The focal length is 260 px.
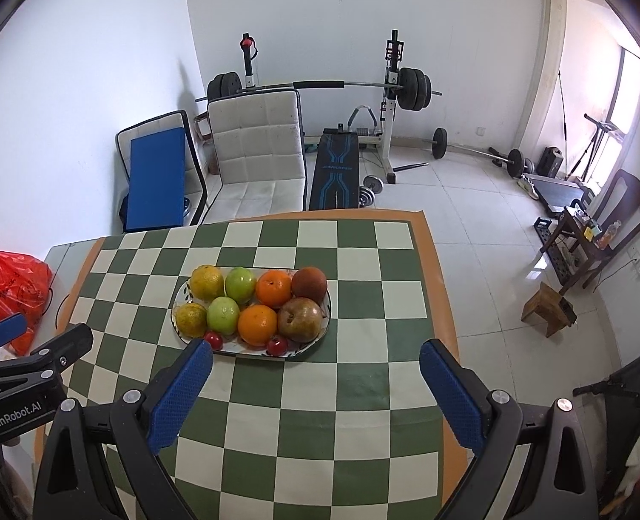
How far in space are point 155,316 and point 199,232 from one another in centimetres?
22.1

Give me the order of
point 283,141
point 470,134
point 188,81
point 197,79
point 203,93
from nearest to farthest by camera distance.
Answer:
1. point 283,141
2. point 188,81
3. point 197,79
4. point 203,93
5. point 470,134

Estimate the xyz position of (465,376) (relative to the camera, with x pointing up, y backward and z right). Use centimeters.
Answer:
(-4.2, -7.9, 5.4)

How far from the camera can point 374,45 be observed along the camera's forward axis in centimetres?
146.8

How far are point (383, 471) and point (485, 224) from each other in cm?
179.8

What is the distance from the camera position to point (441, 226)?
61.67 inches

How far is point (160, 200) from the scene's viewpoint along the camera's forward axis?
0.952 meters

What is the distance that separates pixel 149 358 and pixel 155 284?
0.165 metres

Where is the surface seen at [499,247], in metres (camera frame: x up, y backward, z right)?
(0.091, -1.453, 1.203)

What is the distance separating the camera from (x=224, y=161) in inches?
42.75

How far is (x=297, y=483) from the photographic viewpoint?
10.40 inches

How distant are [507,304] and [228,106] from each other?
1.721m

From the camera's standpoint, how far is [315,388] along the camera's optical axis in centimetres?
35.5

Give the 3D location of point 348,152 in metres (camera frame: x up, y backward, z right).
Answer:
(0.762, -1.732, 0.203)

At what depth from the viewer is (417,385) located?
349 mm

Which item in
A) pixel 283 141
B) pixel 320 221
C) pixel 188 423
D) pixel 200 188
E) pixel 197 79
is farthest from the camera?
pixel 197 79

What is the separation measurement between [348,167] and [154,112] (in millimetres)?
1309

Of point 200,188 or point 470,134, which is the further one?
point 470,134

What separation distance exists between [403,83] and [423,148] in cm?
91.5

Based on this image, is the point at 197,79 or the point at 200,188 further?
the point at 197,79

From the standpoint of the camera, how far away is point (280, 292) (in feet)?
1.316

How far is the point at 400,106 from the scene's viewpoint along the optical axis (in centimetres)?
158.4
